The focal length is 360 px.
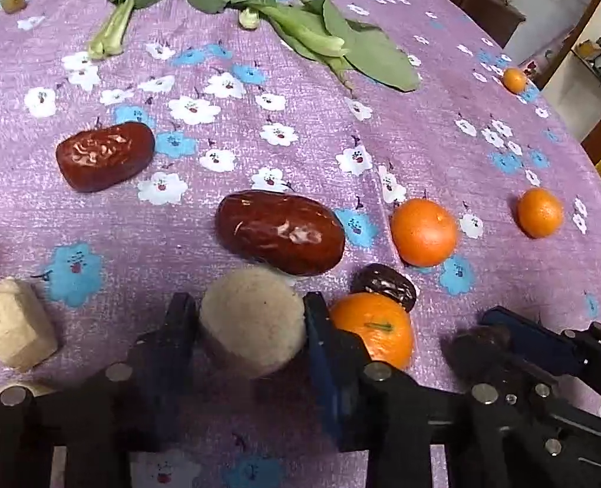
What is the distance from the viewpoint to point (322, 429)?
0.122 m

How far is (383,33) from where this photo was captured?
1.015ft

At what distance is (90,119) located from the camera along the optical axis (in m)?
0.153

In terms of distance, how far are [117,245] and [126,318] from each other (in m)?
0.031

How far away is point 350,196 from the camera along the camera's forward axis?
183mm

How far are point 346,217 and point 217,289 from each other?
0.088 metres

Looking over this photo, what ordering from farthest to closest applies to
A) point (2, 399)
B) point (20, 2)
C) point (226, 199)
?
point (20, 2), point (226, 199), point (2, 399)

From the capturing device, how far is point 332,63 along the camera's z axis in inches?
9.51

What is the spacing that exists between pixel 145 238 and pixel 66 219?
1.41 inches

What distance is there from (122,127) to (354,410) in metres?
0.137

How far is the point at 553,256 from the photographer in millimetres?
227

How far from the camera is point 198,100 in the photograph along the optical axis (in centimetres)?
18.4

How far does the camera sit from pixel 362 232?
174mm

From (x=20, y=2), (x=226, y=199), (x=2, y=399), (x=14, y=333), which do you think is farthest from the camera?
(x=20, y=2)

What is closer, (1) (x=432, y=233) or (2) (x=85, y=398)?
(2) (x=85, y=398)

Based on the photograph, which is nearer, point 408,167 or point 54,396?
point 54,396

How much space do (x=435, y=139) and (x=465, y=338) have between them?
0.503 ft

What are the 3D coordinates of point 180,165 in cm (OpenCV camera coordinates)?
(-5.5, -3.6, 15.8)

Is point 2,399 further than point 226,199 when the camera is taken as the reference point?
No

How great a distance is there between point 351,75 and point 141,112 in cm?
15.8

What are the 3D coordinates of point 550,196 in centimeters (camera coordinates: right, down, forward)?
(18.1, -2.8, 21.2)

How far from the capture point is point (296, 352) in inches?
4.27

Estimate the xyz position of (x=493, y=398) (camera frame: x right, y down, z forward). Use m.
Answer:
(0.046, 0.037, 0.071)
